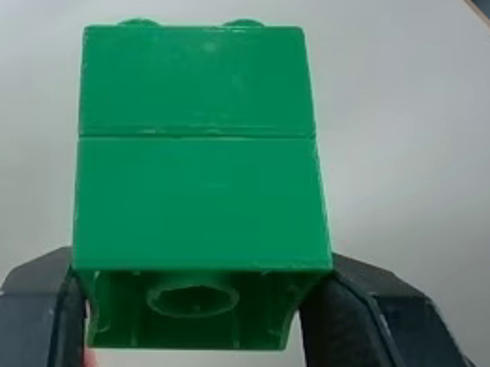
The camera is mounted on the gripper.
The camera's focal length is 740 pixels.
the green block longest dimension (cm): 4.4
breadth of the green block (cm): 3.0
